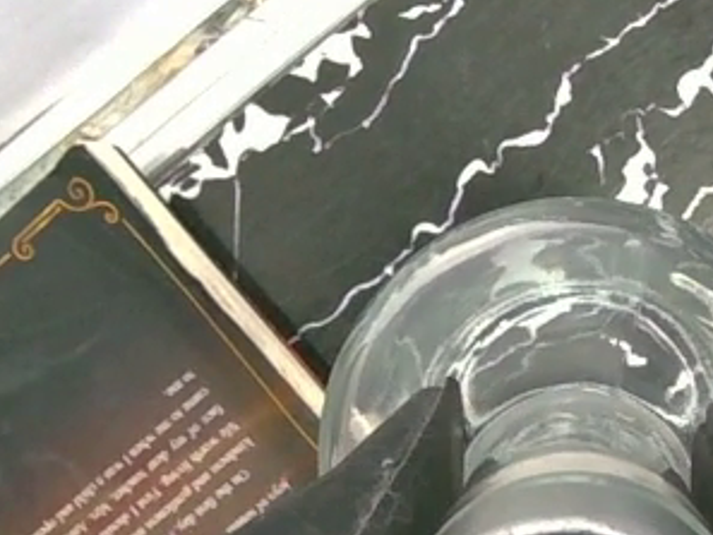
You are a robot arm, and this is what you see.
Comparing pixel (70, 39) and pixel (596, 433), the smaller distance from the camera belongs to pixel (596, 433).
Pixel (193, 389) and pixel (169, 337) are 17 mm apart.
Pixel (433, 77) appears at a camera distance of 315 mm.
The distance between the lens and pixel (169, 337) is 319 mm.
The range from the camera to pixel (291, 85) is 325 mm.
